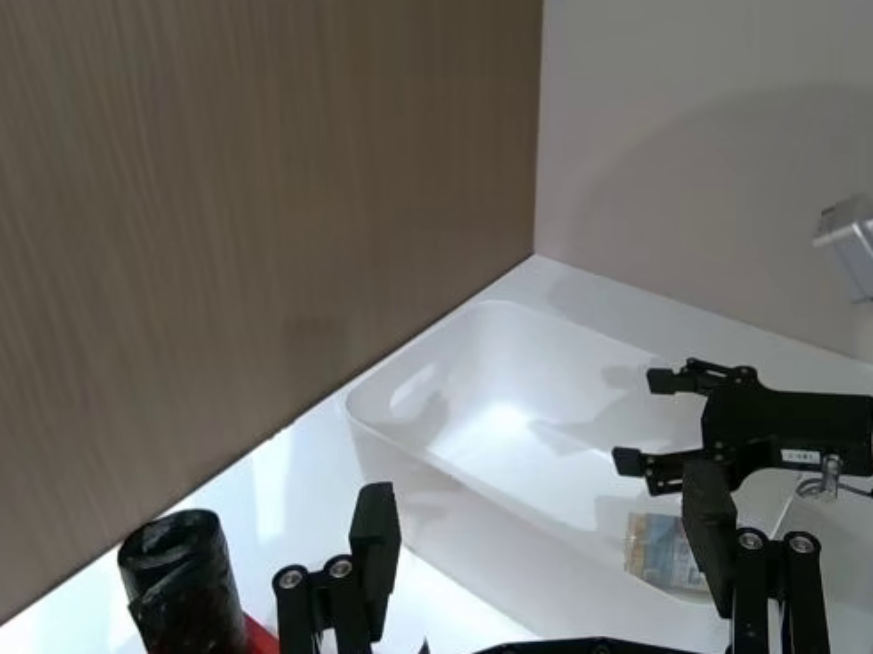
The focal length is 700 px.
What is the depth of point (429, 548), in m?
0.51
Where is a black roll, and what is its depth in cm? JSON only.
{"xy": [175, 564], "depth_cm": 32.9}
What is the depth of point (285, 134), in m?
0.55
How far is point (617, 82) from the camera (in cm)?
77.5
